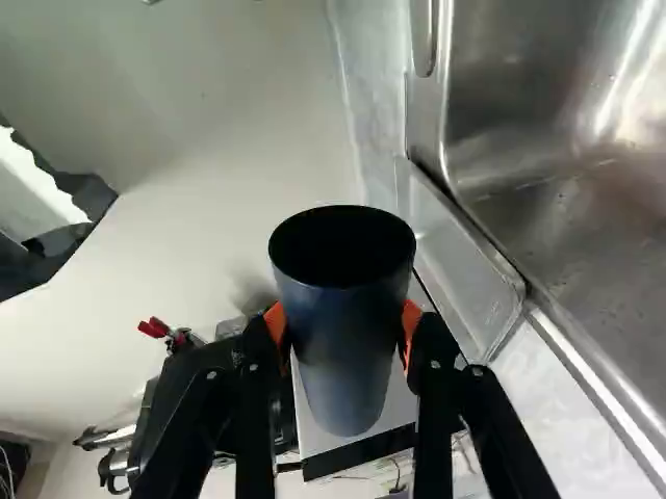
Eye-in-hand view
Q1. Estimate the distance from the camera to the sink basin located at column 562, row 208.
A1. 284 mm

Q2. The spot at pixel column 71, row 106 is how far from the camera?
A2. 339 mm

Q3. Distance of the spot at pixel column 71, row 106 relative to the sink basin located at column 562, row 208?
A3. 667 mm

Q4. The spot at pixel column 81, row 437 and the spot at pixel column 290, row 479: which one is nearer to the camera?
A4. the spot at pixel column 290, row 479

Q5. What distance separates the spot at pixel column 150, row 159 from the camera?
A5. 412 mm

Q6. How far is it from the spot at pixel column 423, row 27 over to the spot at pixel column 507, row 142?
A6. 176 mm

